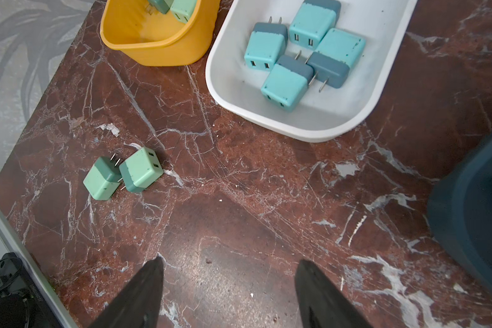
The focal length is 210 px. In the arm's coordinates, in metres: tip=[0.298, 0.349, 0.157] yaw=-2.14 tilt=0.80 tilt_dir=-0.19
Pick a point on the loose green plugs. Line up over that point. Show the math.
Loose green plugs: pixel (142, 169)
Where the gripper would land: (278, 235)
Gap right in the picture ≈ -0.165 m
Gap up in the picture ≈ 0.070 m
Picture right, in the arm's axes = (cos(yaw), sin(yaw)) = (cos(-2.14), sin(-2.14)) = (-0.539, -0.842)
Picture up, in the arm's axes = (-sin(yaw), cos(yaw)) = (0.842, -0.539)
Move = gap right × picture right + gap up × picture up = -0.165 × (-0.539, -0.842) + 0.070 × (0.842, -0.539) = (0.148, 0.101) m
Target = tip + move = (0.298, 0.349) + (0.148, 0.101) = (0.446, 0.450) m
Distance to move = √(0.148² + 0.101²) = 0.179 m
Lined up to begin with (within 0.02 m)? 0.179 ≥ 0.02, so no
